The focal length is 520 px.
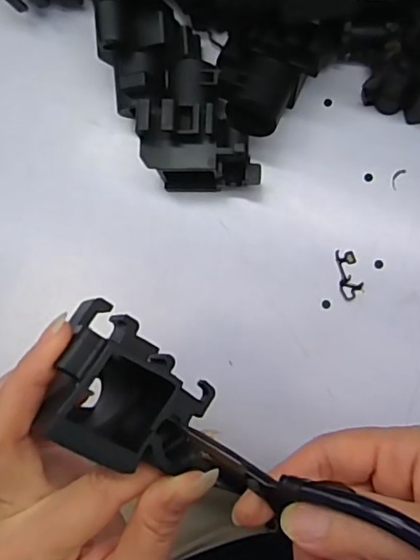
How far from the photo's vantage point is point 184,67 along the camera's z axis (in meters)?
0.292

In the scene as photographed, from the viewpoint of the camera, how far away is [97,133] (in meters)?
0.332

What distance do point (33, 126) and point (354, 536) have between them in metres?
0.292

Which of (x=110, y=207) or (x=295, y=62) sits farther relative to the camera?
(x=110, y=207)

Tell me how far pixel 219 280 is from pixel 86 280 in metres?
0.083

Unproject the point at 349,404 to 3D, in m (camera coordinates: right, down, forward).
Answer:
(0.080, 0.069, 0.294)

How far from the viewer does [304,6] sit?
0.249 meters

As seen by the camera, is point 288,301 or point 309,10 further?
point 288,301

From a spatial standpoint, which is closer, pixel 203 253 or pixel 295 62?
pixel 295 62

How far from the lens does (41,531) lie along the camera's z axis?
199 millimetres

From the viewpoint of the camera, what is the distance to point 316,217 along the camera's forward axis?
0.309 meters

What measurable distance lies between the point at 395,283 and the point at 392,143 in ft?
0.289

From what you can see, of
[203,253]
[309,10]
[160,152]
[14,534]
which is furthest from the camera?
[203,253]

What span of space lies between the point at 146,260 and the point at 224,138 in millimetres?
88

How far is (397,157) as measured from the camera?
1.005ft

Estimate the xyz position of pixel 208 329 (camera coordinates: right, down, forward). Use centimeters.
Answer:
(0.1, 2.8, 31.2)

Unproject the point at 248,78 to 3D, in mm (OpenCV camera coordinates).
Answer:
(21, -109, 272)

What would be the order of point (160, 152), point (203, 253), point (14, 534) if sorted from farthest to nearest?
point (203, 253) > point (160, 152) > point (14, 534)

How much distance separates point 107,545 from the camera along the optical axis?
214 millimetres

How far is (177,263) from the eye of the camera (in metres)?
0.320

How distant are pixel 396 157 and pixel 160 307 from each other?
171 mm

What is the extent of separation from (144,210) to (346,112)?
141mm

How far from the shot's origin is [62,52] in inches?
13.15
